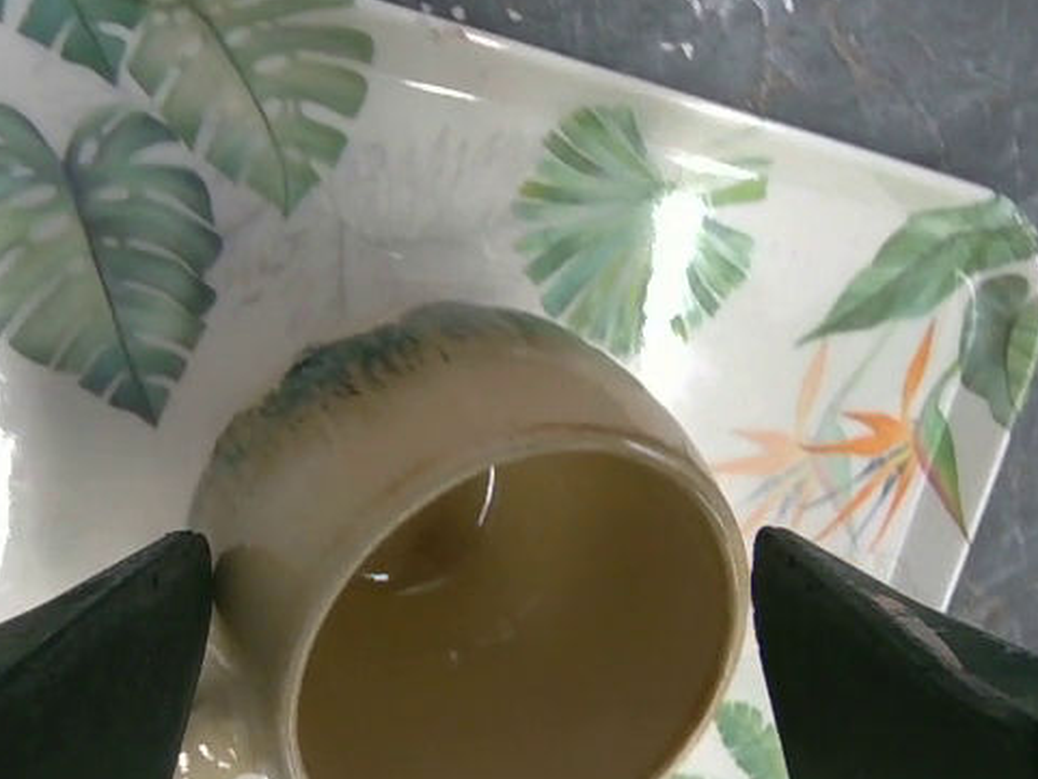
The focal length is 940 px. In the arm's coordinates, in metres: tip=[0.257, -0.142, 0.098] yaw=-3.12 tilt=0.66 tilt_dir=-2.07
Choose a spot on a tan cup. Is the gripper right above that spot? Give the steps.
Tan cup: pixel (465, 518)
Where the gripper would land: (353, 403)
Gap right in the picture ≈ 0.019 m
Gap up in the picture ≈ -0.024 m
Picture right, in the arm's axes = (cos(yaw), sin(yaw)) = (cos(-3.12), sin(-3.12)) = (-1.000, -0.022)
Picture up, in the arm's axes = (-sin(yaw), cos(yaw)) = (0.022, -1.000)
Move = gap right * picture right + gap up * picture up = 0.019 * (-1.000, -0.022) + (-0.024) * (0.022, -1.000) = (-0.020, 0.024) m
Goal = tip + move = (0.257, -0.142) + (-0.020, 0.024) = (0.237, -0.118) m
Distance to move = sqrt((-0.020)^2 + 0.024^2) = 0.031 m
Lined up (within 0.02 m)? 0.031 >= 0.02, so no
